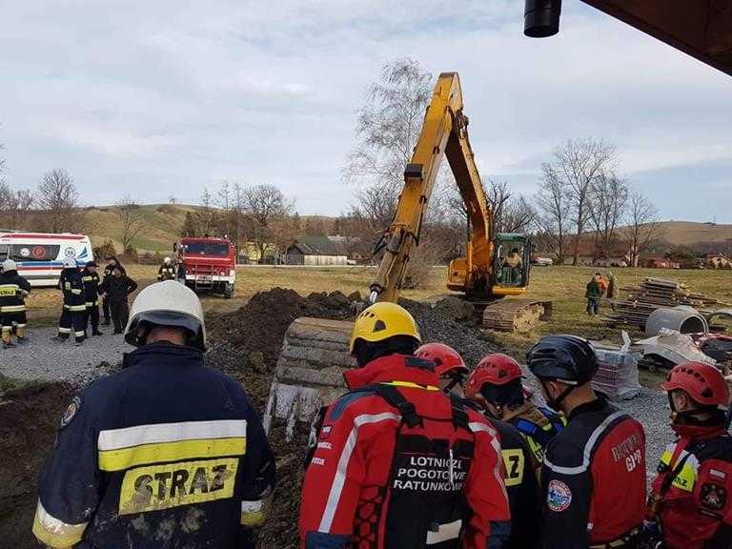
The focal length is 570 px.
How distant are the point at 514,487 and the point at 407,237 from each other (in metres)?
5.97

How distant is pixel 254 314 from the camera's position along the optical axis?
12.1 meters

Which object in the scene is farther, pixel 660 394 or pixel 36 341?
pixel 36 341

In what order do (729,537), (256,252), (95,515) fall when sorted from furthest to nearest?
(256,252) > (729,537) > (95,515)

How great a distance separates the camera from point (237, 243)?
6212cm

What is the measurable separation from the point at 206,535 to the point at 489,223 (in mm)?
12646

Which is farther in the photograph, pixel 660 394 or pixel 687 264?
pixel 687 264

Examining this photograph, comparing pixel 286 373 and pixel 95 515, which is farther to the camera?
pixel 286 373

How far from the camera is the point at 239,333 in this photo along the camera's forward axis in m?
11.0

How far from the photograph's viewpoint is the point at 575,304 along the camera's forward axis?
2520cm

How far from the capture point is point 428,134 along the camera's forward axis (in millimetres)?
9469

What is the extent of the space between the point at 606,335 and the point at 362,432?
55.6 ft

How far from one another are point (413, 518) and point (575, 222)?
224 ft

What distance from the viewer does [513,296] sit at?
1684 centimetres

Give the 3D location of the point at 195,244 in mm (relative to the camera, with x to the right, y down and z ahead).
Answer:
(-6392, -1128, 21250)

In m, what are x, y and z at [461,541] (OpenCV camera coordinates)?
(0.36, 1.00, 2.11)

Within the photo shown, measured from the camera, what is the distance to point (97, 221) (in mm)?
79000

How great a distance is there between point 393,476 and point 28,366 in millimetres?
10470

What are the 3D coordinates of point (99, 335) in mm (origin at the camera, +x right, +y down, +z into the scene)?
(-6259, 1422, 13289)

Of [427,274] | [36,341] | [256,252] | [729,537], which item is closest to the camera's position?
[729,537]

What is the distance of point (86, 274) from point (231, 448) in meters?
12.0

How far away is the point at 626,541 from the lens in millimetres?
2395

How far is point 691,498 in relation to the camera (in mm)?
2791
